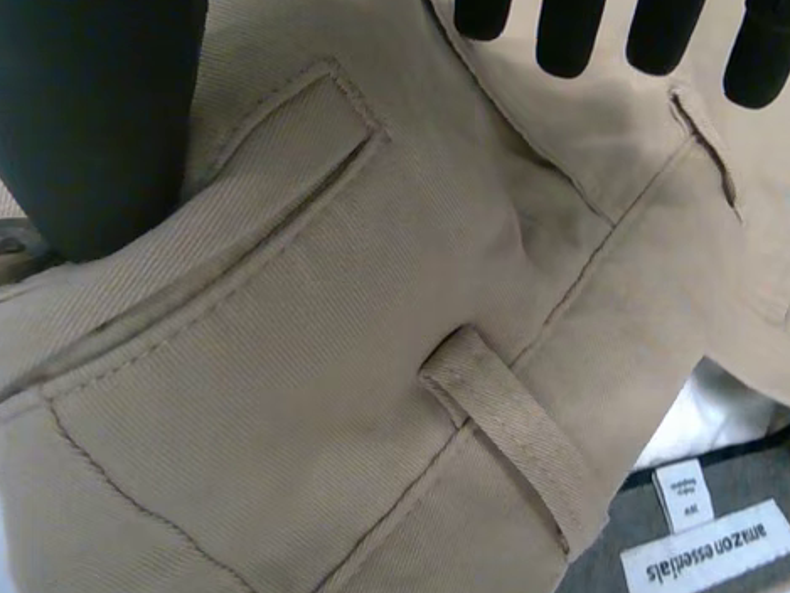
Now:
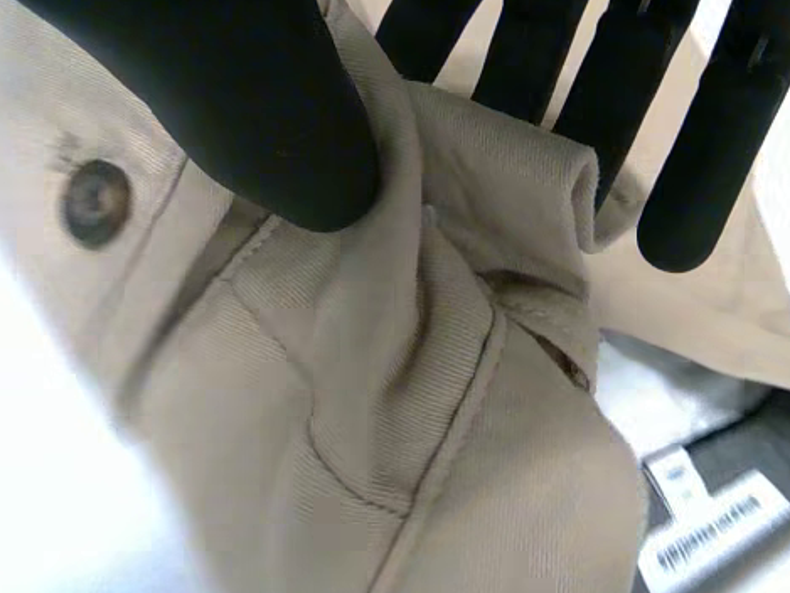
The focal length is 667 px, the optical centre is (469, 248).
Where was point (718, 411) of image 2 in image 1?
[743, 428]
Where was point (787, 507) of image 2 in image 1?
out of view
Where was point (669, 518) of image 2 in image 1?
[667, 531]
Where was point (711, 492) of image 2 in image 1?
[717, 512]
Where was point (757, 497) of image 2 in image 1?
[765, 527]
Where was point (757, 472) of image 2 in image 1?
[771, 500]
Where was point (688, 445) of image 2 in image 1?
[703, 457]
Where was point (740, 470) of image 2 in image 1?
[753, 495]
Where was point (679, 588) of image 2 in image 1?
out of view
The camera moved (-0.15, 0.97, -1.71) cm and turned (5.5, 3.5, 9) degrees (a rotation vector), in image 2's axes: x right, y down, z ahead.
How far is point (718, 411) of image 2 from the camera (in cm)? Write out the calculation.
In image 1: (743, 428)
Lens distortion: small
With the camera's turn undone = (743, 428) rotated by (-5.5, -3.5, -9) degrees = (733, 450)
Parallax in y = 450 - 411 = 39 px
Pixels from centre = 450 - 248 = 202 px
Depth = (focal length * move down - pixels from centre * move ahead) / parallax = (667 * 0.97 - 202 * (-1.71)) / 39 = (646.99 - (-345.42)) / 39 = 992.41 / 39 = 25.4 cm
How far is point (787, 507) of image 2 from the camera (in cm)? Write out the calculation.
In image 1: out of view, so can't triangulate
Estimated depth: about 24.7 cm
